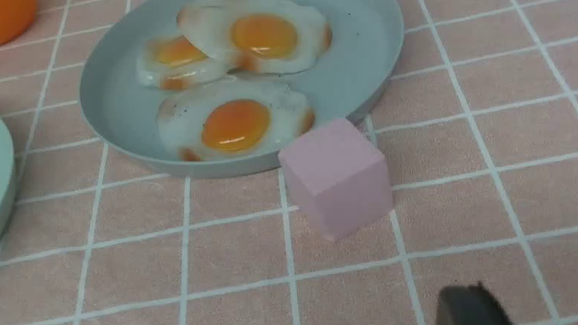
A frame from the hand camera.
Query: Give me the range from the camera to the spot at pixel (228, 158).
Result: The spot at pixel (228, 158) sits 13.5 inches from the camera.
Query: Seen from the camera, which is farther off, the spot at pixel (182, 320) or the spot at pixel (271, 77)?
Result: Comparing the spot at pixel (271, 77) and the spot at pixel (182, 320), the more distant object is the spot at pixel (271, 77).
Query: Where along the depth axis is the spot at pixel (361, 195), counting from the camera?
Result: The spot at pixel (361, 195) appears at a camera distance of 11.2 inches.
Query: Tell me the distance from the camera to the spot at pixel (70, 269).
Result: From where the picture was taken, the spot at pixel (70, 269) is about 12.4 inches away.
